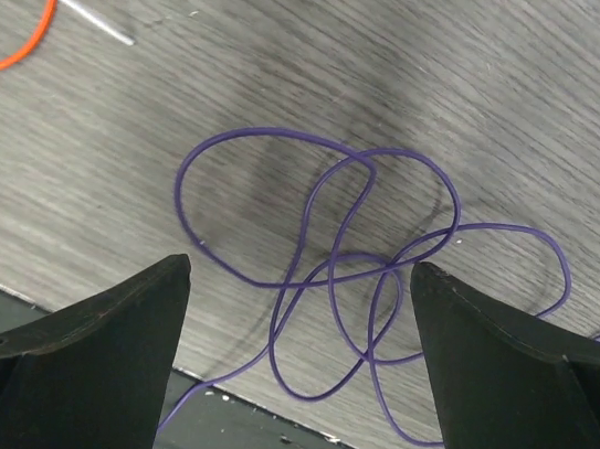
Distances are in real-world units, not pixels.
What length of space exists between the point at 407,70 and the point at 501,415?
0.323 ft

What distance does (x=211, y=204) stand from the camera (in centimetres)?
15.1

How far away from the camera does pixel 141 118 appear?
13.9 cm

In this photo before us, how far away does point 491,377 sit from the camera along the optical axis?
0.085 metres

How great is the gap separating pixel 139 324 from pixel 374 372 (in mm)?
104

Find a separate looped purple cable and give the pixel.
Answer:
(364, 270)

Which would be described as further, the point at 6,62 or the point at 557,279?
the point at 557,279

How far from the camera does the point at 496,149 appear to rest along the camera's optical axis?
0.141 meters

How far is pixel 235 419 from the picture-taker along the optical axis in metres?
0.190

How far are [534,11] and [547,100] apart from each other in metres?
0.027

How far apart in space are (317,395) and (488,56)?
0.144 metres

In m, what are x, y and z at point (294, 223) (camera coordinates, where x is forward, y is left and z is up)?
(0.153, 0.002, 0.000)

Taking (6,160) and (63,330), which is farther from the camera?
(6,160)

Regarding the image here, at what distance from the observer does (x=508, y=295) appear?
0.164m

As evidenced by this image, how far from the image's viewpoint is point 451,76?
13.3cm

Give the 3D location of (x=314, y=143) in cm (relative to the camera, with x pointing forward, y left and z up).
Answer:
(14.2, -0.5, 2.6)

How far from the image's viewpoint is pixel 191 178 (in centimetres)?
14.7

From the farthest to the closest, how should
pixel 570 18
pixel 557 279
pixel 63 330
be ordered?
1. pixel 557 279
2. pixel 570 18
3. pixel 63 330
